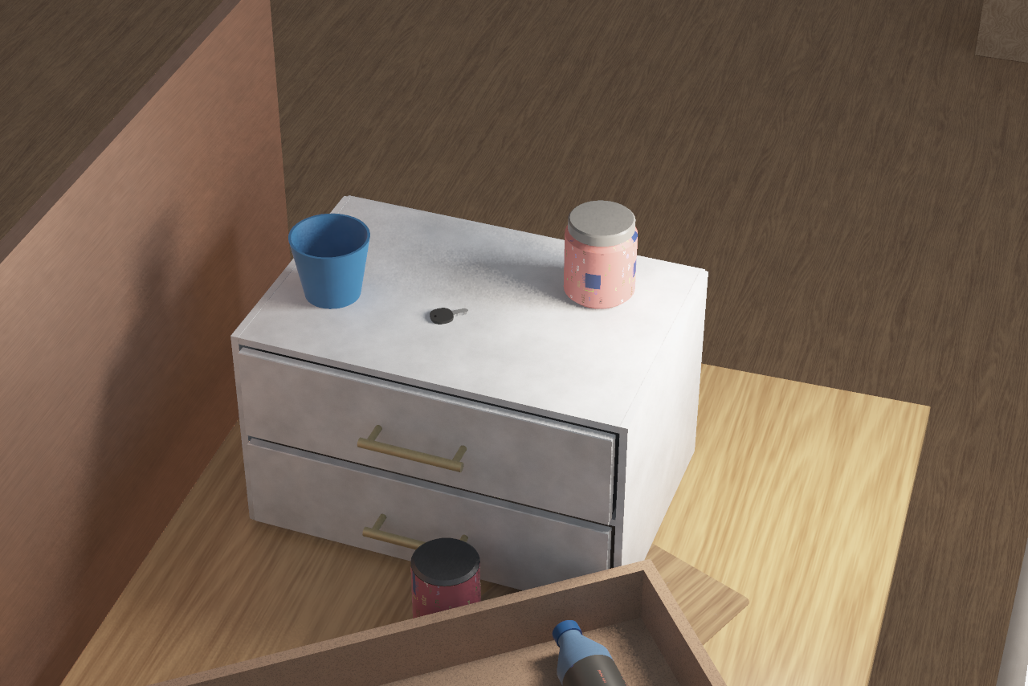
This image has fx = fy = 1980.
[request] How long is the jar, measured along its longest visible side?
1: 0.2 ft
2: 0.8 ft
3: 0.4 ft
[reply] 3: 0.4 ft
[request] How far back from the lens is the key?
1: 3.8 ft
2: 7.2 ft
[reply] 2: 7.2 ft
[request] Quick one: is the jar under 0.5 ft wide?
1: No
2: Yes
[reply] 2: Yes
